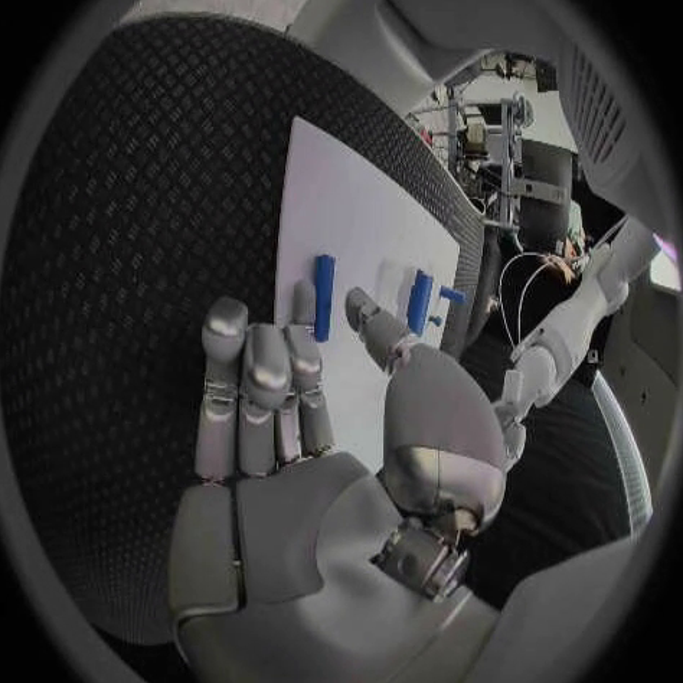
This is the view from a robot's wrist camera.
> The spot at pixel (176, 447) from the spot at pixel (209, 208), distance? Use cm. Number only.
12.7
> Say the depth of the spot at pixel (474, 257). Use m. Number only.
0.488
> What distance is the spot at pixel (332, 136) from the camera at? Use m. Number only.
0.110
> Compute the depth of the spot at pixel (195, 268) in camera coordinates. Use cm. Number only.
8.5
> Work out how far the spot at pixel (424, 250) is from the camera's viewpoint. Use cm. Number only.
23.7
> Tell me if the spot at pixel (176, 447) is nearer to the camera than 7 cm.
no
